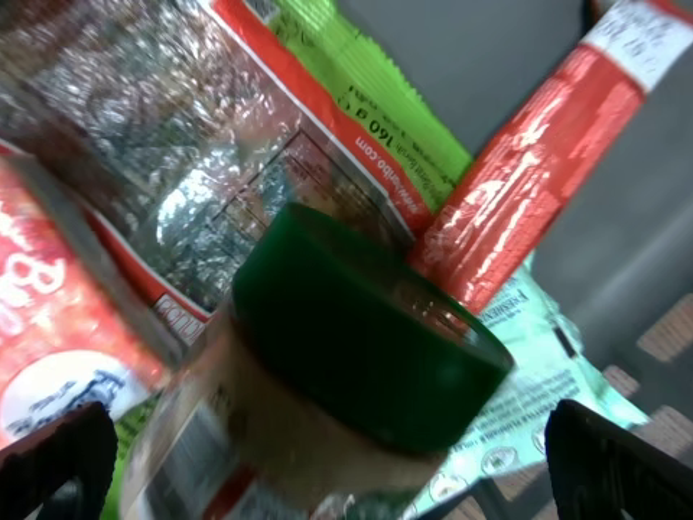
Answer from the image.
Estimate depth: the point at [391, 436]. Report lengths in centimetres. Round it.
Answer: ~9 cm
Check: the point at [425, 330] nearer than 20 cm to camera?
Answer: yes
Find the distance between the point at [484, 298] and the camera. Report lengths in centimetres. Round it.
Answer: ~14 cm
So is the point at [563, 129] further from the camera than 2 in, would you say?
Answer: yes
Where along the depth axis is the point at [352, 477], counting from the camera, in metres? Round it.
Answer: ~0.09 m
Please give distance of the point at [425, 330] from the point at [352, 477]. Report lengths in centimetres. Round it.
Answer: ~3 cm
